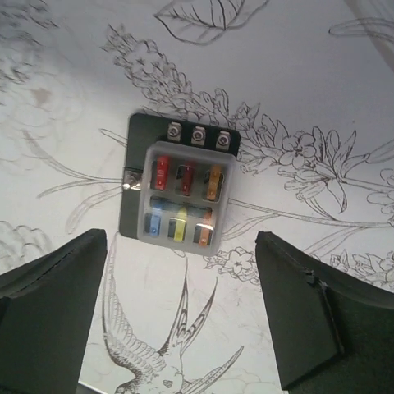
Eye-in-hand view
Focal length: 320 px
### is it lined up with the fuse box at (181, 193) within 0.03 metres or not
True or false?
true

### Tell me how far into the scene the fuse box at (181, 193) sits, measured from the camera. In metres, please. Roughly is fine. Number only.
0.18

